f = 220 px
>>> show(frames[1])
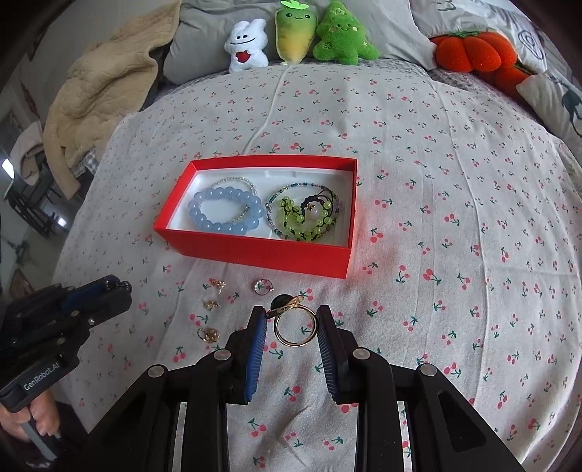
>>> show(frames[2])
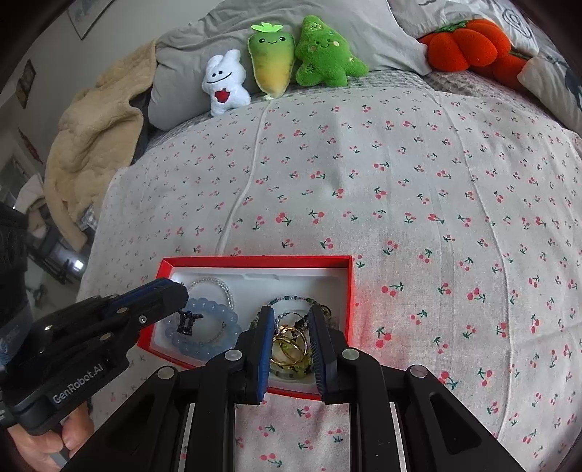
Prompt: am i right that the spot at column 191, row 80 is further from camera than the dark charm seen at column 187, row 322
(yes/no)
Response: yes

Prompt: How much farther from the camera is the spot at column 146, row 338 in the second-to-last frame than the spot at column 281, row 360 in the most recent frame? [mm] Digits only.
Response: 50

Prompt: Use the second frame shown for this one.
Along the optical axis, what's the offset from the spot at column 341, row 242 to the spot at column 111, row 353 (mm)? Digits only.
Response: -134

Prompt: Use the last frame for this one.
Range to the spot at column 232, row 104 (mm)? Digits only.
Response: 446

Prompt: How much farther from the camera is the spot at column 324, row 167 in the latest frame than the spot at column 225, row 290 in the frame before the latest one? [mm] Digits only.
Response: 50

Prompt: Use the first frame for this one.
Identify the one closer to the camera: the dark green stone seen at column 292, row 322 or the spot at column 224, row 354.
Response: spot at column 224, row 354

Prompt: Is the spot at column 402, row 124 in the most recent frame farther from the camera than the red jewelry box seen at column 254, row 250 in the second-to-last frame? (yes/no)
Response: yes

